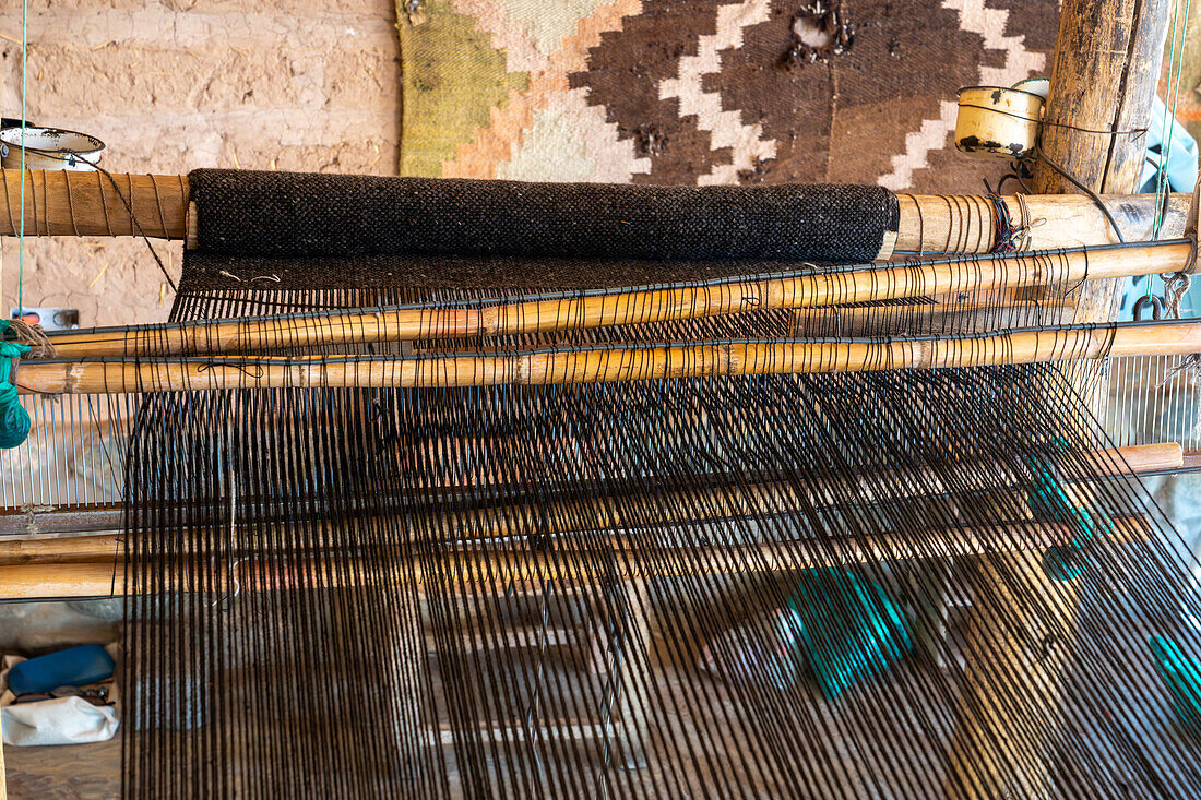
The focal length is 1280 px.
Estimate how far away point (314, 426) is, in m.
1.581
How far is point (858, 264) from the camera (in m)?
1.736
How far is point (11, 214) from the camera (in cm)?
156.8
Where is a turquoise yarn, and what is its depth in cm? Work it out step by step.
Pixel: (845, 629)
Endpoints: (807, 570), (876, 672)
Span in the image = sqrt((876 - 807)^2 + (672 - 570)^2) = 123 px
Physical span ≈ 15.0 cm
Depth = focal length * physical span / span in the image = 1280 * 15.0 / 123 = 156.1 cm
